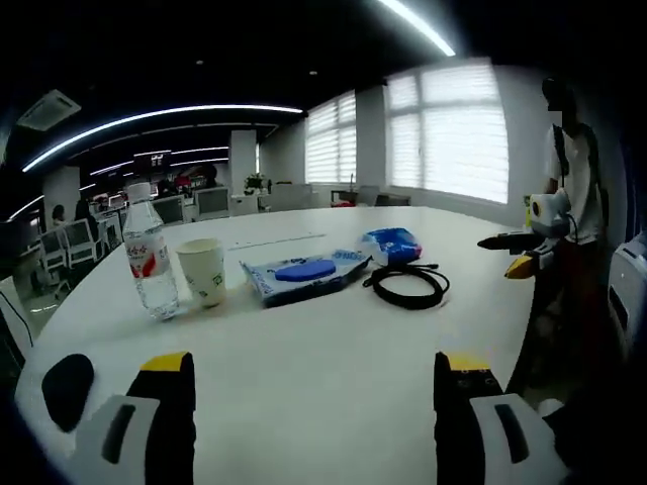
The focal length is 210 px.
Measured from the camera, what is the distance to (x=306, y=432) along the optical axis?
0.11 metres

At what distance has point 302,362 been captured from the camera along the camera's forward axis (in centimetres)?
18.5

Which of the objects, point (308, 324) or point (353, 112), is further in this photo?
point (353, 112)

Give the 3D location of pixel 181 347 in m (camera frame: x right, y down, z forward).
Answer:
(-0.151, 0.099, 0.185)

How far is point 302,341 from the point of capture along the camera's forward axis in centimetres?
21.5

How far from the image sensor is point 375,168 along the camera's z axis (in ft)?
9.75

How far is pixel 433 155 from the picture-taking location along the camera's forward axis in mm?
2087

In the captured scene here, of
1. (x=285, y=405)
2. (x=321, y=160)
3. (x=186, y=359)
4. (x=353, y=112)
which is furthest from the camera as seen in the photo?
(x=321, y=160)

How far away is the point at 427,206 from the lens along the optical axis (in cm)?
232.2

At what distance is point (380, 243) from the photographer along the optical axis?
43.7 cm

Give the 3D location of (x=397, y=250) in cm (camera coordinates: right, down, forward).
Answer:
(16.2, -1.4, 41.8)

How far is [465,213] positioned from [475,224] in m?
1.10

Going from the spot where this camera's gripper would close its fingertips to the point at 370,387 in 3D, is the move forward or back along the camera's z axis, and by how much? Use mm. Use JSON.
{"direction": "forward", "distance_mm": 29}

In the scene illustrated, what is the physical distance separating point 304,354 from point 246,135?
6.65m

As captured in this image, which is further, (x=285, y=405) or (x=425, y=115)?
(x=425, y=115)

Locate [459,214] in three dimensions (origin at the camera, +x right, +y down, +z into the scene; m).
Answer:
(1.122, -0.337, 1.415)

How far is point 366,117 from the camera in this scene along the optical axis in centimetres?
286.7

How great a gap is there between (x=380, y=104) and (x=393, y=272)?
10.731ft

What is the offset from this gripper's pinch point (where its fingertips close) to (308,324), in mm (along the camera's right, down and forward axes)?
(-9, 29, 119)

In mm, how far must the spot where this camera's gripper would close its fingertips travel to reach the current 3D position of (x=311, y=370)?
74

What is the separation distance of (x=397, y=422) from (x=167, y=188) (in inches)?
113.32

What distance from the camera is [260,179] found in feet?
11.69

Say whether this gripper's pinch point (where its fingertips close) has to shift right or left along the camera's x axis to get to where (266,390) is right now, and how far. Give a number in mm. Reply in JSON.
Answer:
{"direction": "left", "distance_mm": 41}

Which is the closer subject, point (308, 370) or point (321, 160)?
point (308, 370)

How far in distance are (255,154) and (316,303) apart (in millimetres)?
6493

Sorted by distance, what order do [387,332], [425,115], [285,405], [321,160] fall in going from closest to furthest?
[285,405] < [387,332] < [425,115] < [321,160]

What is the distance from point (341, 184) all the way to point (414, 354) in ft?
12.98
